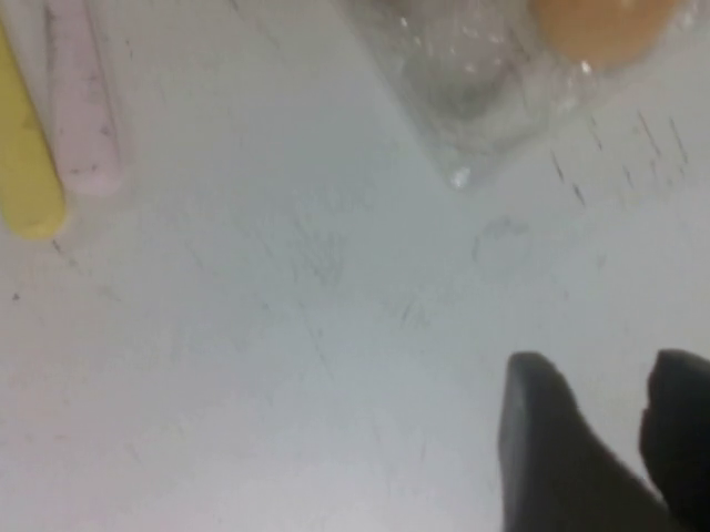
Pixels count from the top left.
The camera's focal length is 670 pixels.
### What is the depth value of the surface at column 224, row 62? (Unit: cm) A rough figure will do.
25 cm

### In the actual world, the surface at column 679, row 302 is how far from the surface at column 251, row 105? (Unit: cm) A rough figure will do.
19 cm

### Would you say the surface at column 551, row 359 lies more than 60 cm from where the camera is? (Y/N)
N

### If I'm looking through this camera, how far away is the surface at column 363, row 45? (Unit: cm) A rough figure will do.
25 cm

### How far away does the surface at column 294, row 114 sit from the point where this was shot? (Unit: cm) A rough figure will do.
26 cm

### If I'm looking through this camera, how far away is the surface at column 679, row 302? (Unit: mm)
269 mm

